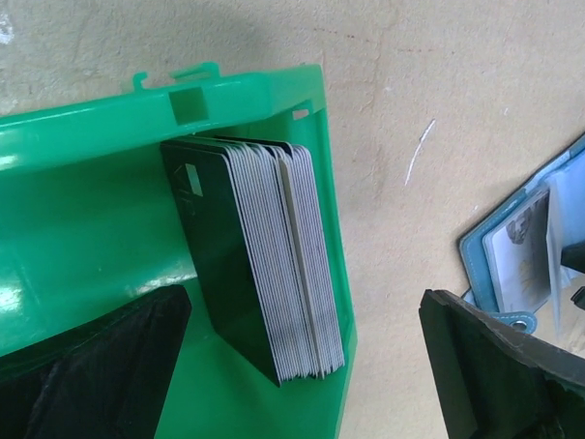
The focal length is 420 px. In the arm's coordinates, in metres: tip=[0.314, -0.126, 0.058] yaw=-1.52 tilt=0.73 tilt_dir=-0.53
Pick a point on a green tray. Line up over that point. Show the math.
Green tray: at (46, 239)
Going straight down, the gripper lands at: (303, 297)
Gap right in the image ≈ -0.081 m
Gap up in the image ≈ 0.019 m
Image right, in the arm's axes = (cos(yaw), sin(yaw)) = (cos(-1.52), sin(-1.52)) = (0.051, -0.999)
Image up, in the arm's axes = (-sin(yaw), cos(yaw)) = (0.999, 0.051)
Move = gap right · image right + gap up · image up = -0.081 · (0.051, -0.999) + 0.019 · (0.999, 0.051) = (0.015, 0.082) m
Goal = tip + move = (0.314, -0.126) + (0.015, 0.082) = (0.329, -0.044) m
Distance to move = √(0.015² + 0.082²) = 0.083 m
Already lined up (within 0.02 m)? 0.083 ≥ 0.02, so no
